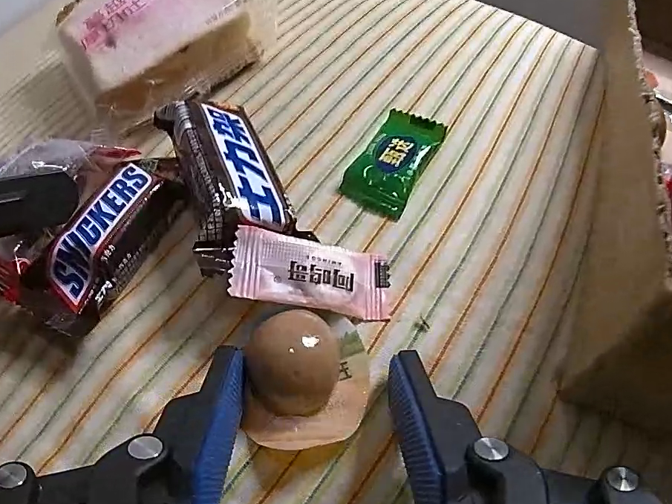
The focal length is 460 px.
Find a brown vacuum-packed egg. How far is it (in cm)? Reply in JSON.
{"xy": [294, 354], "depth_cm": 11.5}
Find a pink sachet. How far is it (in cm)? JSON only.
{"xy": [273, 267], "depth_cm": 12.9}
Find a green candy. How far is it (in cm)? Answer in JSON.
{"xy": [381, 180], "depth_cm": 15.7}
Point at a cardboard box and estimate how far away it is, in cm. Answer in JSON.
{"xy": [653, 358], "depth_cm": 7.7}
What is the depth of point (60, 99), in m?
0.214
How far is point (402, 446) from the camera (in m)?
0.097
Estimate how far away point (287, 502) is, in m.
0.105
